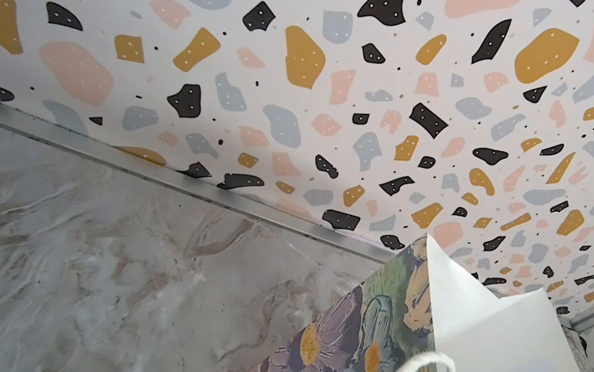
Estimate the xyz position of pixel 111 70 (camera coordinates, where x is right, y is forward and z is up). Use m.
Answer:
(-0.168, 0.440, 0.099)

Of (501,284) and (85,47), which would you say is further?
(501,284)

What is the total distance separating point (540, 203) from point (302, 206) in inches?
14.27

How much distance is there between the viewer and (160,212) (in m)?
0.463

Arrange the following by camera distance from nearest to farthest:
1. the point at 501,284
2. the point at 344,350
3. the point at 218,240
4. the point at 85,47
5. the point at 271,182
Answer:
the point at 344,350 → the point at 85,47 → the point at 218,240 → the point at 271,182 → the point at 501,284

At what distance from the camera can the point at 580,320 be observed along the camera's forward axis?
0.813 meters

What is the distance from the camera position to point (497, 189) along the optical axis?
549 mm

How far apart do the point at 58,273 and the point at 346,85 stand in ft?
0.999

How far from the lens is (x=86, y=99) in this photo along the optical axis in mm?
465

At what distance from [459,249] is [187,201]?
0.431 m

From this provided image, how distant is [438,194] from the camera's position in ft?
1.825

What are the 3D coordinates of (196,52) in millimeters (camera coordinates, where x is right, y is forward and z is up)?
(-88, 424, 115)

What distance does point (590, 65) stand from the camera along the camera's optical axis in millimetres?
411

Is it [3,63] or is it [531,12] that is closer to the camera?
[531,12]

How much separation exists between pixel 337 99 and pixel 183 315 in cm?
25.6

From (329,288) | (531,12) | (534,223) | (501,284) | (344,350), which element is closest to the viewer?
(344,350)

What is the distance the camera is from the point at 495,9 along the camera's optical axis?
37.7 centimetres

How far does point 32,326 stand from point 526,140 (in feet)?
1.749

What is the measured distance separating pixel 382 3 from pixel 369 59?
0.175ft

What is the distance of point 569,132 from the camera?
47.4cm

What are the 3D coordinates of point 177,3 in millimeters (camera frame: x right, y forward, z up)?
(-96, 392, 143)

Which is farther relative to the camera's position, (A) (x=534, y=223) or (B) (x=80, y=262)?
(A) (x=534, y=223)

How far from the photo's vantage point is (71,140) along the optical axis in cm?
46.5
